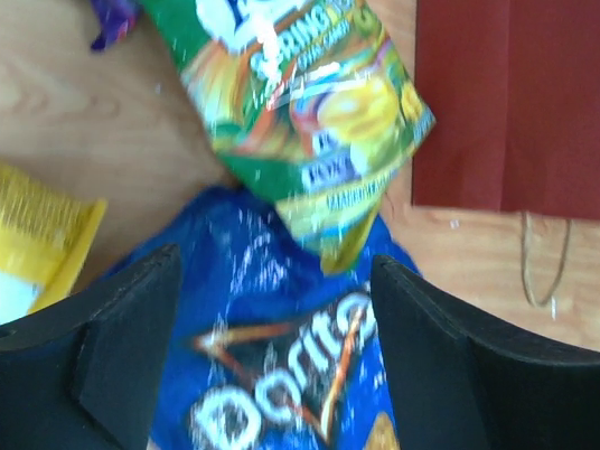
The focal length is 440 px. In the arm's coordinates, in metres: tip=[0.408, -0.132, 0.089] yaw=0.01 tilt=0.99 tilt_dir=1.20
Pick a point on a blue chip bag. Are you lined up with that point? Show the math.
Blue chip bag: at (273, 385)
Spot straight below the gripper: (213, 246)
Error right in the image ≈ 0.033 m
Error up in the image ≈ -0.069 m
Image right, in the arm's axes = (cos(yaw), sin(yaw)) = (cos(0.01), sin(0.01)) = (1.000, 0.010)
Image up, in the arm's axes = (-sin(yaw), cos(yaw)) = (-0.010, 1.000)
Move = error right × image right + error up × image up = 0.033 × (1.000, 0.010) + (-0.069) × (-0.010, 1.000) = (0.034, -0.069) m
New position = tip + move = (0.408, -0.132) + (0.034, -0.069) = (0.442, -0.201) m
Length of the move = √(0.034² + (-0.069)²) = 0.077 m
Lined up (within 0.02 m)? 0.077 ≥ 0.02, so no
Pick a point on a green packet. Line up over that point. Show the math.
Green packet: at (310, 106)
Spot straight below the gripper: (213, 246)
Error right in the image ≈ 0.038 m
Error up in the image ≈ 0.066 m
Image right, in the arm's axes = (cos(yaw), sin(yaw)) = (cos(0.01), sin(0.01)) = (1.000, 0.010)
Image up, in the arm's axes = (-sin(yaw), cos(yaw)) = (-0.010, 1.000)
Move = error right × image right + error up × image up = 0.038 × (1.000, 0.010) + 0.066 × (-0.010, 1.000) = (0.037, 0.066) m
New position = tip + move = (0.408, -0.132) + (0.037, 0.066) = (0.445, -0.066) m
Length of the move = √(0.037² + 0.066²) = 0.076 m
Lined up already (within 0.02 m)? 0.076 ≥ 0.02, so no
